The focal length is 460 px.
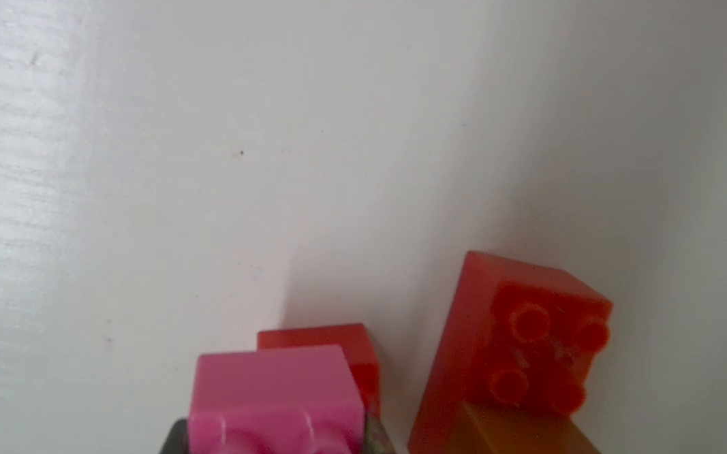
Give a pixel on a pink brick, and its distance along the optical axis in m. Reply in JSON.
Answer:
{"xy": [276, 448], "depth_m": 0.085}

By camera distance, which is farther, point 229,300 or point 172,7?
point 229,300

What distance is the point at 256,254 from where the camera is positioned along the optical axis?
0.404 ft

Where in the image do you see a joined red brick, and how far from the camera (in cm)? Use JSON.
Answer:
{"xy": [524, 344], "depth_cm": 12.4}

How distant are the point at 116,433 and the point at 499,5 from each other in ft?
0.501

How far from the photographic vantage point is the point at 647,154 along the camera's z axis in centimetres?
14.3

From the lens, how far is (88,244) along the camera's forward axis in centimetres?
11.1

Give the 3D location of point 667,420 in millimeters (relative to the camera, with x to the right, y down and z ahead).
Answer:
(93, 57, 174)

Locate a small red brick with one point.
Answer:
(318, 344)

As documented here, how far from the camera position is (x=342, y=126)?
119 millimetres

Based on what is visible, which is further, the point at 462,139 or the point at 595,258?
the point at 595,258

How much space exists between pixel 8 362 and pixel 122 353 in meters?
0.032

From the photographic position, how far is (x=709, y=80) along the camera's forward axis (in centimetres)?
14.1

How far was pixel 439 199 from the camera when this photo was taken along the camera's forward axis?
0.131 m

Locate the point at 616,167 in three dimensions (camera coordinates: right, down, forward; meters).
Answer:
(0.067, -0.016, 0.142)

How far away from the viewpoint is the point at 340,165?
122 millimetres

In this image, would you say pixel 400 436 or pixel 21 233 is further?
pixel 400 436

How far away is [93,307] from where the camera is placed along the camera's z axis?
0.116m

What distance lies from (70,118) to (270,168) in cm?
5.2

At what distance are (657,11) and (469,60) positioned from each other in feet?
0.162
